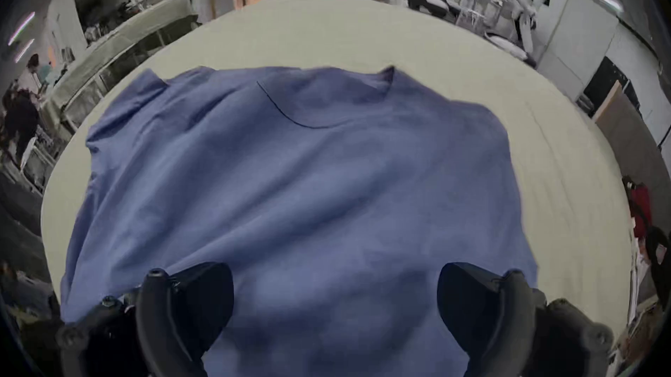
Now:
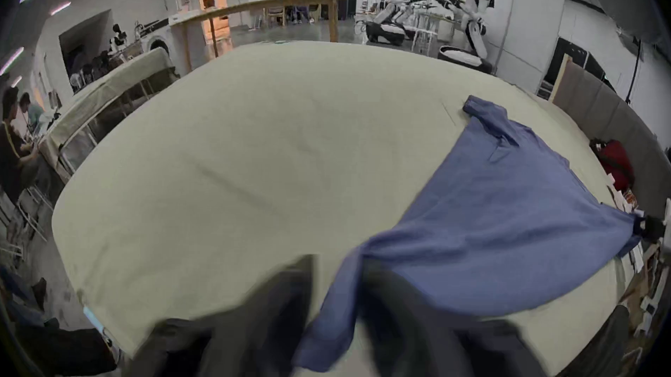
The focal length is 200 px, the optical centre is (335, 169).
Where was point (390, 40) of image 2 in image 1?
[432, 13]
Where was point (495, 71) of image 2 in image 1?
[537, 69]
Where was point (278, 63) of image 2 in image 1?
[334, 16]
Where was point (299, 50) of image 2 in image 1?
[354, 5]
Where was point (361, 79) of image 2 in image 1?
[447, 57]
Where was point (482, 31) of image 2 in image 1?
[532, 26]
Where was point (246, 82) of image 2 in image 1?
[295, 33]
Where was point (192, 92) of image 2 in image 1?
[218, 40]
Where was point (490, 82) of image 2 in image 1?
[551, 89]
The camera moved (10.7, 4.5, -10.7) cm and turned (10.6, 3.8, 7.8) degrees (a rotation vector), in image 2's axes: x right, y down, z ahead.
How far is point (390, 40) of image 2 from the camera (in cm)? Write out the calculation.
Match in image 1: (432, 13)
Lens distortion: too large to triangulate
Estimated depth ~ 298.0 cm
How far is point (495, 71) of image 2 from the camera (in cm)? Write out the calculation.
Match in image 1: (537, 69)
Lens distortion: too large to triangulate
Estimated depth ~ 236.2 cm
